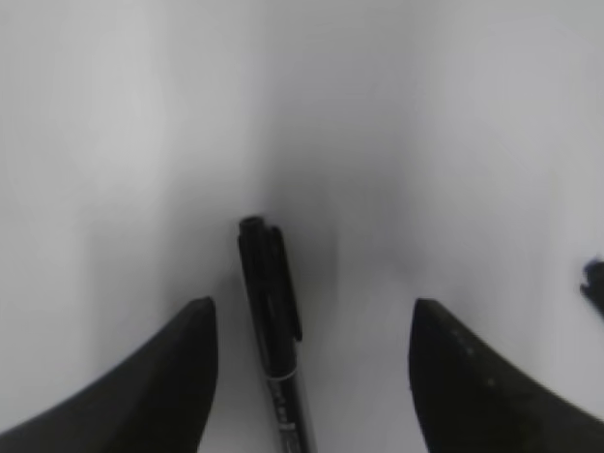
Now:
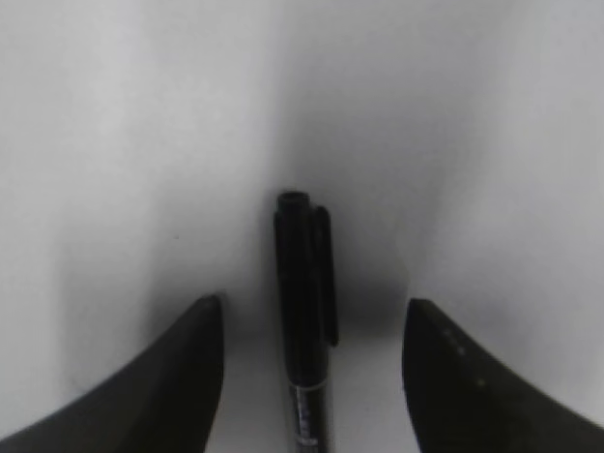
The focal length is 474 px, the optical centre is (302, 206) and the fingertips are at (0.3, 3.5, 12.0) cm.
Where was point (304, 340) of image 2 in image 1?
[271, 336]
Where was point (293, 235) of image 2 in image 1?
[253, 250]
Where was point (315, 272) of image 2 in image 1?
[275, 279]
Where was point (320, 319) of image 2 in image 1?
[283, 318]
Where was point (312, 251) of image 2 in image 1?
[271, 262]
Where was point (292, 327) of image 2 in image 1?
[261, 326]
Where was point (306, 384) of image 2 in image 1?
[277, 375]
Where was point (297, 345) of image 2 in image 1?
[266, 341]
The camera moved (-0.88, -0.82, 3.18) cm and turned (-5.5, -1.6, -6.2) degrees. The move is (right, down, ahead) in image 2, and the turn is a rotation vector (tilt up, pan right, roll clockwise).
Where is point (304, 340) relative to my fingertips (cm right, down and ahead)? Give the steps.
In image 1: (271, 336)
Lens distortion: small
With the camera's turn undone = (271, 336) rotated by (5.5, 1.6, 6.2) degrees = (274, 285)
Shift in y = 285 − 340 = -55 px
Pixels from centre = 285 − 206 = 79 px
Depth = (focal length × move down − pixels from centre × move ahead) / shift = (474 × (-0.82) − 79 × 3.18) / (-55) = (-388.68 − 251.22) / (-55) = -639.9 / (-55) = 11.6 cm
Right of the camera = (x − centre x) × depth / focal length = (304 − 302) × 11.6 / 474 = 0.0 cm
Down from the camera = (y − centre y) × depth / focal length = (340 − 206) × 11.6 / 474 = 3.3 cm
From the fingertips = (right, down, depth) − fingertips = (0.0, 3.3, 11.6) − (0.3, 3.5, 12.0) = (-0.3, -0.2, -0.4) cm
Between the fingers? yes
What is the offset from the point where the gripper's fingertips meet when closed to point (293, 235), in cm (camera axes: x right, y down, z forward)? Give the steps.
In image 1: (253, 250)
Lens distortion: small
With the camera's turn undone = (253, 250) rotated by (5.5, 1.6, 6.2) degrees = (265, 200)
Shift in y = 200 − 235 = -35 px
Pixels from centre = 200 − 206 = -6 px
Depth = (focal length × move down − pixels from centre × move ahead) / shift = (474 × (-0.82) − (-6) × 3.18) / (-35) = (-388.68 − (-19.08)) / (-35) = -369.6 / (-35) = 10.6 cm
Right of the camera = (x − centre x) × depth / focal length = (293 − 302) × 10.6 / 474 = -0.2 cm
Down from the camera = (y − centre y) × depth / focal length = (235 − 206) × 10.6 / 474 = 0.6 cm
From the fingertips = (right, down, depth) − fingertips = (-0.2, 0.6, 10.6) − (0.3, 3.5, 12.0) = (-0.5, -2.9, -1.4) cm
Between the fingers? no
